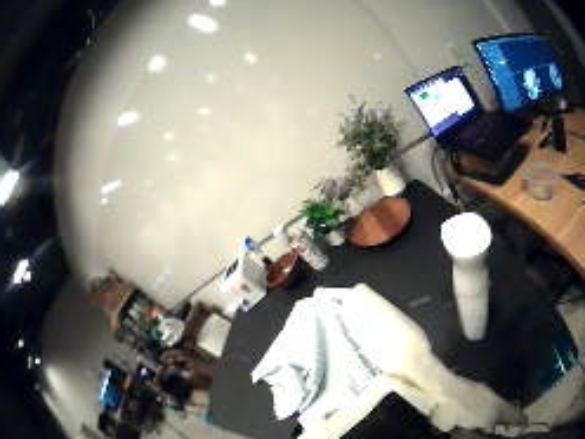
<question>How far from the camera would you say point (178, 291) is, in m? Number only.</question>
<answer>1.533</answer>
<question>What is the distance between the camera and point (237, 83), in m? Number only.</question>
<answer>0.725</answer>
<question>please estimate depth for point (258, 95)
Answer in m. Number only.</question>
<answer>0.738</answer>
